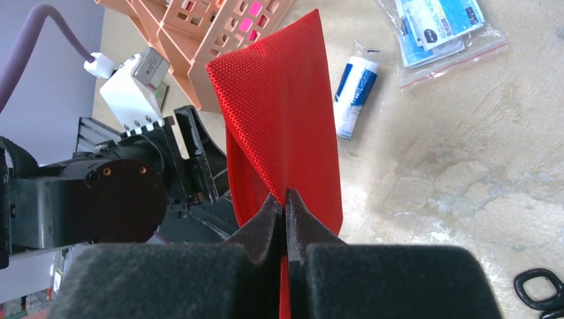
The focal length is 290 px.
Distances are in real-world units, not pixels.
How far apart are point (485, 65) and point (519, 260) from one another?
0.17 m

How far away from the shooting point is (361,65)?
0.935ft

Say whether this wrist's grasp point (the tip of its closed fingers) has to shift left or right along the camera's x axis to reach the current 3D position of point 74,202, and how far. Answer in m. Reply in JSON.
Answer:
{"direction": "left", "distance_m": 0.109}

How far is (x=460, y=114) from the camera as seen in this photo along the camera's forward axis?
265 millimetres

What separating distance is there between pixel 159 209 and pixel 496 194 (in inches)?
10.89

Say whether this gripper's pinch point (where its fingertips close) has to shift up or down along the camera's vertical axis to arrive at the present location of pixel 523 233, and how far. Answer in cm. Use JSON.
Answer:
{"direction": "down", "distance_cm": 4.4}

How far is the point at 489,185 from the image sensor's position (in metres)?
0.26

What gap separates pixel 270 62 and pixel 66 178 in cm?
12.9

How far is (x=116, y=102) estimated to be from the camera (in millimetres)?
278

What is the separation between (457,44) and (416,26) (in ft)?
0.13

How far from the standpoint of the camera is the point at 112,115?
589 mm

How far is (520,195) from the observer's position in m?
0.24

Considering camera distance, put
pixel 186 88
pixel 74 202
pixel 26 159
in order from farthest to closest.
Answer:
pixel 186 88 > pixel 26 159 > pixel 74 202

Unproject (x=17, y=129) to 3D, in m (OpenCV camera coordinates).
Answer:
(-0.541, -0.069, 0.572)

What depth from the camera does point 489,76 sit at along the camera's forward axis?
25.2cm

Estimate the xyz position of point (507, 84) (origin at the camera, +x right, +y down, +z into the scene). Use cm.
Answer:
(18.9, -6.8, 24.5)

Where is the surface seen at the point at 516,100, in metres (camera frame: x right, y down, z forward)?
(0.195, -0.054, 0.243)

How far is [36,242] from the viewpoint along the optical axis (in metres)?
0.15

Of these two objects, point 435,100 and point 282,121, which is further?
point 435,100

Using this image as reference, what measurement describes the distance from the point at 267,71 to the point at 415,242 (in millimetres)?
251

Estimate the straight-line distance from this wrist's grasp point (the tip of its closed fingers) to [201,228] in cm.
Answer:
33.7

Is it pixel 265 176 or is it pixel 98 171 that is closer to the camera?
pixel 265 176

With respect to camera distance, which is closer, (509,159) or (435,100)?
(509,159)

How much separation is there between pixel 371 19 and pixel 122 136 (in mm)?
289

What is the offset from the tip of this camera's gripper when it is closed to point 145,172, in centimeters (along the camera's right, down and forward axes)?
(-8.9, -1.0, 3.4)

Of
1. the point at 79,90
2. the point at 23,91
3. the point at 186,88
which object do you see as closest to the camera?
the point at 186,88

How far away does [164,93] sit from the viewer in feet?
1.61
